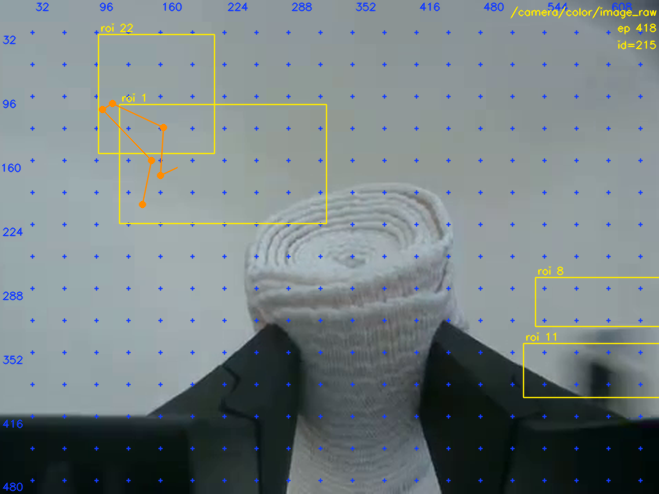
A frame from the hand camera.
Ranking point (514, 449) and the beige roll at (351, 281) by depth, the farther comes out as the beige roll at (351, 281).
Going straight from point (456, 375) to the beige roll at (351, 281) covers 1.0 inches.
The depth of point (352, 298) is 3.3 inches.
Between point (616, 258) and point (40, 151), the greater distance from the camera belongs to point (40, 151).
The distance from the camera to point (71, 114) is 11.3 inches.
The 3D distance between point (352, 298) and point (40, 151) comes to 11.3 inches.
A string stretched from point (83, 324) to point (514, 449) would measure 10.6 inches.
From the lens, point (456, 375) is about 3.0 inches away.
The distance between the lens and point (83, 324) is 10.4 inches.
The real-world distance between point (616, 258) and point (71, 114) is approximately 12.7 inches.
